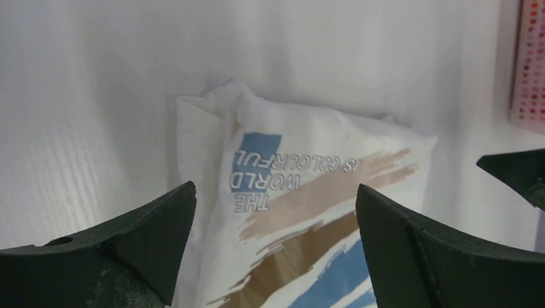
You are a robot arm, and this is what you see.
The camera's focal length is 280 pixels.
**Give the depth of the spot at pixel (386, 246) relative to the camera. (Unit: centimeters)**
Approximately 10.7 centimeters.

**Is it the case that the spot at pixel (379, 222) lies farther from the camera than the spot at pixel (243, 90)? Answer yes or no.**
No.

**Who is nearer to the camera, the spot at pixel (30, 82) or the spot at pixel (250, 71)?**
The spot at pixel (30, 82).

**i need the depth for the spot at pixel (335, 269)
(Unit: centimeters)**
Approximately 26.8 centimeters.

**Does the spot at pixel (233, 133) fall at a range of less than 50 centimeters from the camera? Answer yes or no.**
Yes.

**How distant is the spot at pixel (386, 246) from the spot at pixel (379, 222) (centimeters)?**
Approximately 1.0 centimeters.

